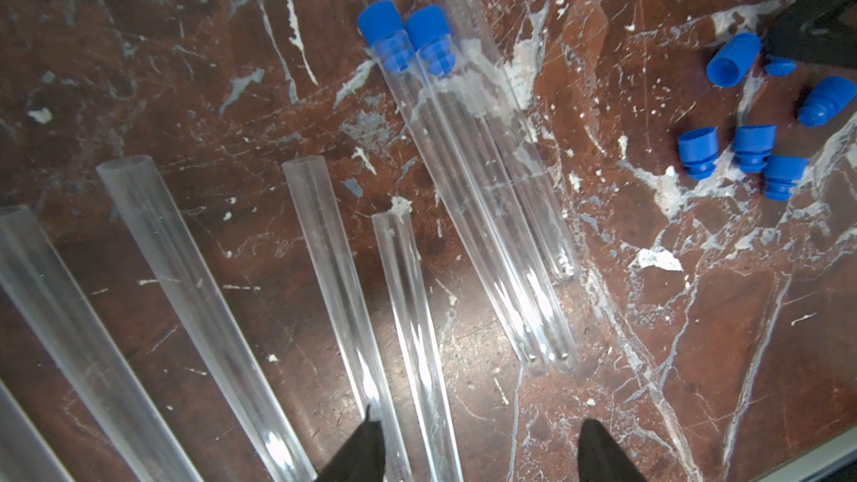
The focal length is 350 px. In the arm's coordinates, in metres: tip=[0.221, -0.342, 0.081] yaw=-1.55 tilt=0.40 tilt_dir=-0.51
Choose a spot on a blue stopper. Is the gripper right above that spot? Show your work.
Blue stopper: at (733, 61)
Where the gripper would land: (448, 338)
Offset right in the image ≈ 0.126 m
Offset up in the image ≈ 0.118 m
Image right, in the arm's axes = (cos(yaw), sin(yaw)) = (cos(-1.55), sin(-1.55)) = (0.021, -1.000)
Image up, in the arm's axes = (-sin(yaw), cos(yaw)) = (1.000, 0.021)
Move = offset right · image right + offset up · image up = 0.126 · (0.021, -1.000) + 0.118 · (1.000, 0.021) = (0.121, -0.124) m
New position = tip + move = (0.221, -0.342) + (0.121, -0.124) = (0.342, -0.466) m
Length of the move = √(0.121² + (-0.124)²) = 0.173 m
Lined up (within 0.02 m)? 0.173 ≥ 0.02, so no
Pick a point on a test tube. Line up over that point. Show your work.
Test tube: at (112, 408)
Where the gripper would land: (448, 338)
Offset right in the image ≈ -0.136 m
Offset up in the image ≈ -0.017 m
Image right, in the arm's axes = (cos(yaw), sin(yaw)) = (cos(-1.55), sin(-1.55)) = (0.021, -1.000)
Image up, in the arm's axes = (-sin(yaw), cos(yaw)) = (1.000, 0.021)
Move = offset right · image right + offset up · image up = -0.136 · (0.021, -1.000) + (-0.017) · (1.000, 0.021) = (-0.020, 0.136) m
New position = tip + move = (0.221, -0.342) + (-0.020, 0.136) = (0.201, -0.206) m
Length of the move = √((-0.020)² + 0.136²) = 0.137 m
Lined up before moving (within 0.02 m)? 0.137 ≥ 0.02, so no
